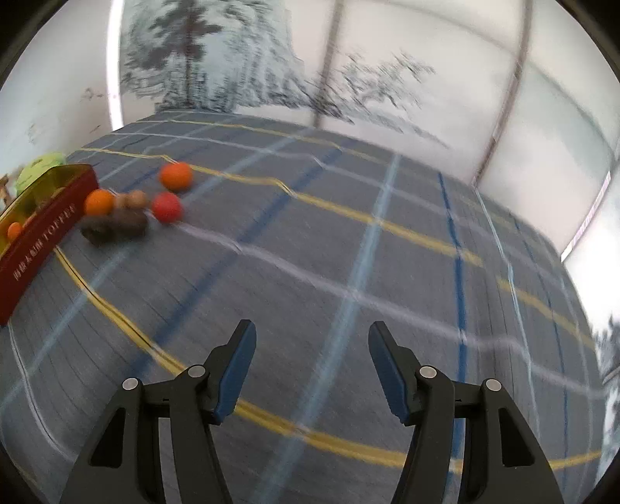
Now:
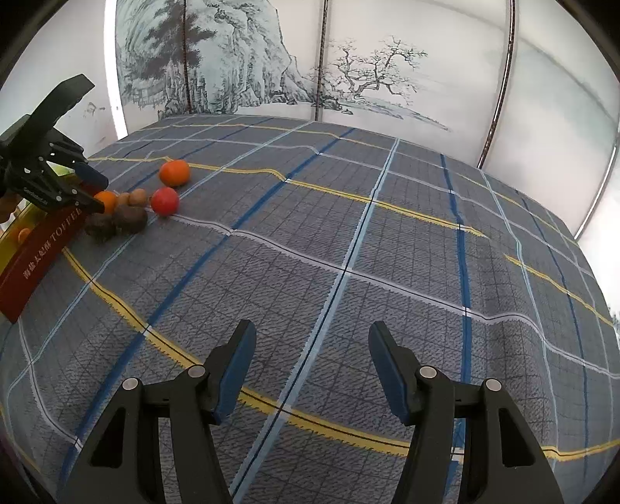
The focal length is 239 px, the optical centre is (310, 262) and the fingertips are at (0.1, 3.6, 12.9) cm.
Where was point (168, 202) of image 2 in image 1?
[170, 208]
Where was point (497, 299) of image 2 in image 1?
[489, 322]
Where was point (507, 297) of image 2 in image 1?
[499, 321]
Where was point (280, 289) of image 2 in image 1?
[290, 310]
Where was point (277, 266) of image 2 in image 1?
[286, 285]
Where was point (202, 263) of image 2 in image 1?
[209, 279]
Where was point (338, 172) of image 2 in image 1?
[342, 187]
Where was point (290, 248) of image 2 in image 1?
[298, 267]
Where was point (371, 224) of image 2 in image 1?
[374, 244]
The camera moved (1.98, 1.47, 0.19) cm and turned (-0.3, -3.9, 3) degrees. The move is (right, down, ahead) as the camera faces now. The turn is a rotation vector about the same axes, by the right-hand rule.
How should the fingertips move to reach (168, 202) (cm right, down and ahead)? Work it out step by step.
In image 1: (170, 208)
Lens distortion: too large to triangulate
Depth ≈ 20.4 cm
Right of the camera ≈ -14.2 cm
Down from the camera ≈ -5.9 cm
From the fingertips = (right, down, depth) - fingertips = (-14.2, -5.9, 20.4) - (0.1, 3.6, 12.9) = (-14.3, -9.5, 7.5) cm
Would the fingertips close on that exact spot? no
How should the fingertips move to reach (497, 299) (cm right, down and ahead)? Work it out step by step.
In image 1: (489, 322)
Lens distortion: too large to triangulate
Depth ≈ 15.9 cm
Right of the camera ≈ 16.3 cm
Down from the camera ≈ 3.2 cm
From the fingertips = (right, down, depth) - fingertips = (16.3, 3.2, 15.9) - (0.1, 3.6, 12.9) = (16.2, -0.4, 3.0) cm
Would the fingertips close on that exact spot? no
